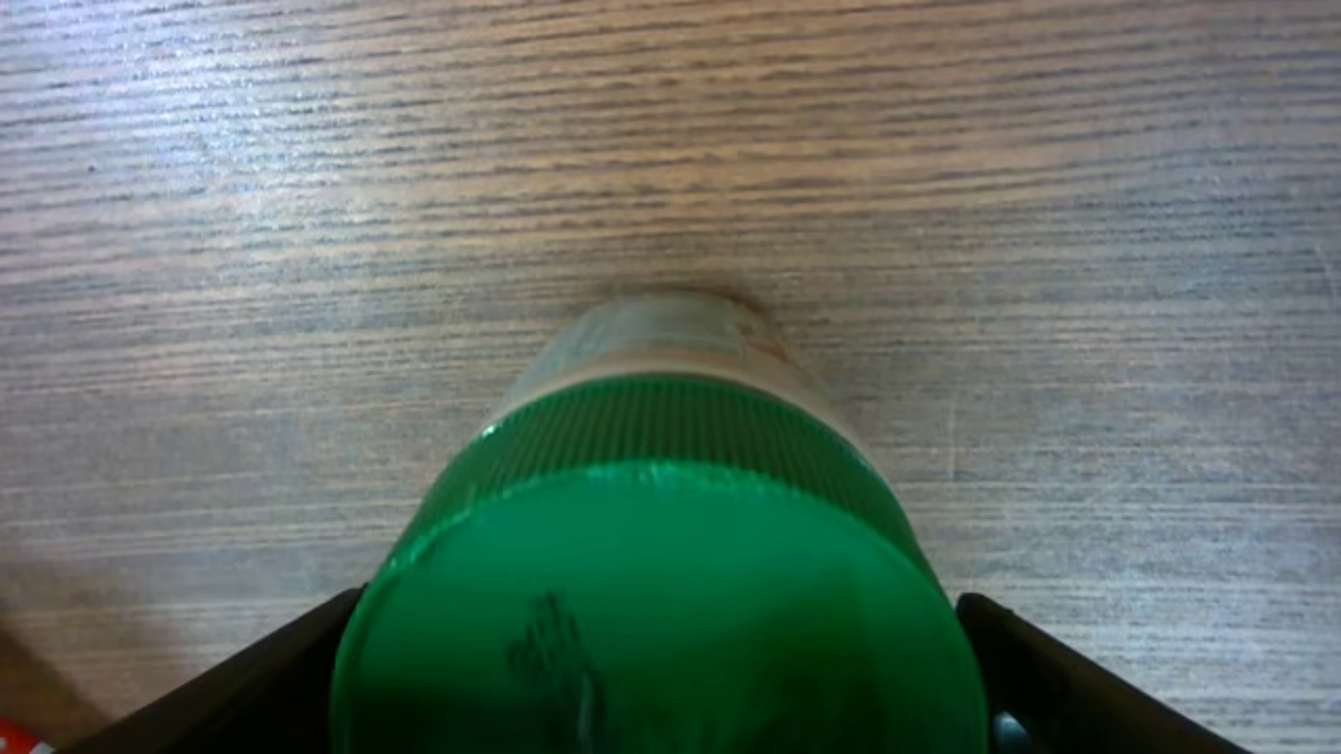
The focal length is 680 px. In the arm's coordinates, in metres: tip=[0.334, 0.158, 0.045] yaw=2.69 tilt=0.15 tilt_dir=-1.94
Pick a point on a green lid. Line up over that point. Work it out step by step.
Green lid: pixel (652, 587)
Spot straight below the gripper: (668, 462)
Gap right in the image ~ -0.001 m
Gap up in the image ~ 0.024 m, ignoring height (the point only appears below the landing spot because of the viewpoint)
Image right, in the arm's axes = (cos(yaw), sin(yaw)) = (cos(2.69), sin(2.69)) = (-0.900, 0.436)
Image up, in the arm's axes = (-sin(yaw), cos(yaw)) = (-0.436, -0.900)
Move = gap right * image right + gap up * image up = -0.001 * (-0.900, 0.436) + 0.024 * (-0.436, -0.900) = (-0.010, -0.022) m
New position = tip + move = (0.334, 0.158) + (-0.010, -0.022) = (0.324, 0.136) m
Length of the move = sqrt((-0.010)**2 + (-0.022)**2) = 0.024 m
Already lined up (within 0.02 m)? 0.024 >= 0.02, so no
